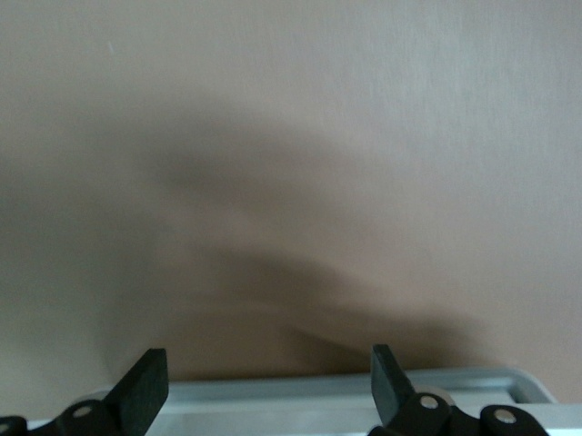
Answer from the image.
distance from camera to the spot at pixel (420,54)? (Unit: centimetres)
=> 16.8 cm
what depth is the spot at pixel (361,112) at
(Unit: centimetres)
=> 17.8 cm
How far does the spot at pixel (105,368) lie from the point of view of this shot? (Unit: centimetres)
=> 24.6 cm
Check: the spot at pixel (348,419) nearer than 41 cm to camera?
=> yes
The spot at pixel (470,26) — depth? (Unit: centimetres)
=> 16.2 cm
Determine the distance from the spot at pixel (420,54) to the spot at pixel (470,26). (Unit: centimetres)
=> 2.5 cm
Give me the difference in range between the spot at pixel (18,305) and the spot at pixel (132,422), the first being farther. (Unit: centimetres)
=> 11.9 cm
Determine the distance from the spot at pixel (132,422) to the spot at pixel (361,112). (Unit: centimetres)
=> 16.3 cm
